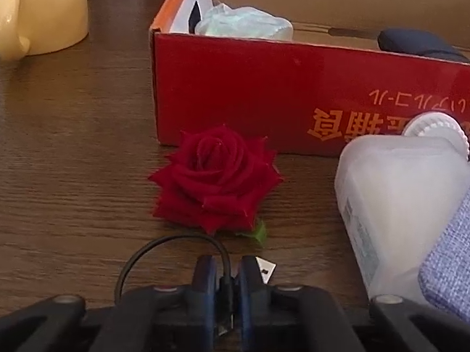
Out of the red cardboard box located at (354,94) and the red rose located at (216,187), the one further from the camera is the red cardboard box.
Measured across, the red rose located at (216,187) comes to 2 inches.
